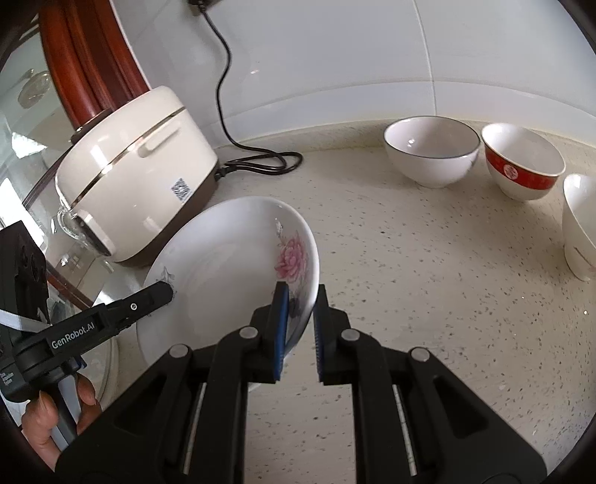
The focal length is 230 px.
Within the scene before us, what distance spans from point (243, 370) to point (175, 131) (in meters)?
0.29

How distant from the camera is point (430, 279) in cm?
14.3

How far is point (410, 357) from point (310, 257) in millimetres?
65

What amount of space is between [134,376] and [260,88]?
1.306ft

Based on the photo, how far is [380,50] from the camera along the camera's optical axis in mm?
188

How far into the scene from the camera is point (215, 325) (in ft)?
0.46

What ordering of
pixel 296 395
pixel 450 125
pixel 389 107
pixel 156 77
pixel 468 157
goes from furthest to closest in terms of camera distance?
pixel 156 77 > pixel 389 107 > pixel 450 125 > pixel 468 157 > pixel 296 395

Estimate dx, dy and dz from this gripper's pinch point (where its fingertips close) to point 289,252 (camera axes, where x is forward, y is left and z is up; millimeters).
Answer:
(5, 8, 27)

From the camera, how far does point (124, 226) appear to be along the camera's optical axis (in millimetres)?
225

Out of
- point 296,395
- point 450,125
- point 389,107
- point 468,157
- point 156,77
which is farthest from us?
point 156,77

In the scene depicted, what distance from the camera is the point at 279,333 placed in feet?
0.25

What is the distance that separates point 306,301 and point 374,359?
0.04 metres

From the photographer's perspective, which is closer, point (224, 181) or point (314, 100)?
point (314, 100)

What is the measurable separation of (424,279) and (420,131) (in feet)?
0.54

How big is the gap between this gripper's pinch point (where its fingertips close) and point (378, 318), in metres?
0.05

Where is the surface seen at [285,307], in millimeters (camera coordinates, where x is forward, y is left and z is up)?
(94, 7, -30)

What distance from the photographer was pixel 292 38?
8.36 inches

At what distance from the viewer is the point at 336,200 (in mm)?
240

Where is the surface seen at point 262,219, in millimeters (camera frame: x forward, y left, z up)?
(154, 26, 11)

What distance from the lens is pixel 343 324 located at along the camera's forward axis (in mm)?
84

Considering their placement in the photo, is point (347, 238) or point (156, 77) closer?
point (347, 238)

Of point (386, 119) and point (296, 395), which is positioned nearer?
point (296, 395)

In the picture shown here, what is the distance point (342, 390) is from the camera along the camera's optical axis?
0.11 m

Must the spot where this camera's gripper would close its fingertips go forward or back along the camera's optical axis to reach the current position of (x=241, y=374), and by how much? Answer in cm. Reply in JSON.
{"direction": "back", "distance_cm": 7.2}

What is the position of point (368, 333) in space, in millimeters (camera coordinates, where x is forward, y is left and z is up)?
(134, -42, -62)

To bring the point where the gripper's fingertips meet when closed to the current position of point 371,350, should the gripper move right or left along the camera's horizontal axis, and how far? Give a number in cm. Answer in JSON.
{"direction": "right", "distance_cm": 2.2}

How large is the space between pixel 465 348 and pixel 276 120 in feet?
1.18
